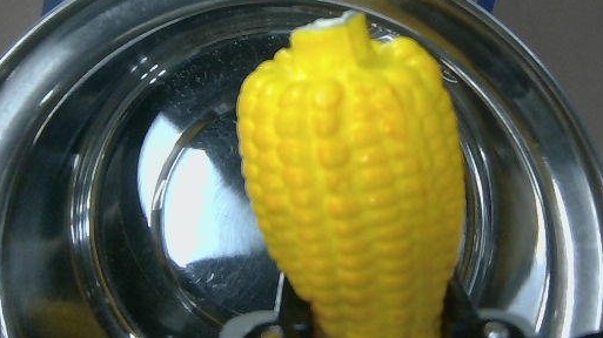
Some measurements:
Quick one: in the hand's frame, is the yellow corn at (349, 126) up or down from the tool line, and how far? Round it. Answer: up 0.05 m
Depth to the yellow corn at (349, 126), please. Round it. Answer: 0.12 m
